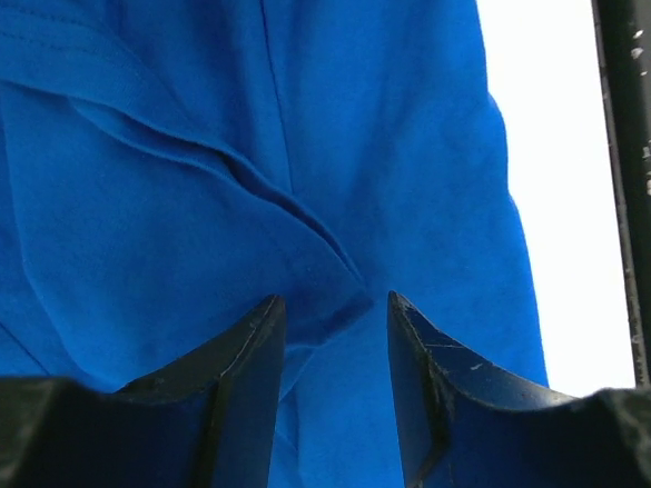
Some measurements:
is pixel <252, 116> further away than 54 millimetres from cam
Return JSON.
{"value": true}

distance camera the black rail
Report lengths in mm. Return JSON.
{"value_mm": 145}

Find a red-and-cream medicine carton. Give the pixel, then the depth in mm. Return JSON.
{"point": null, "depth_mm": null}

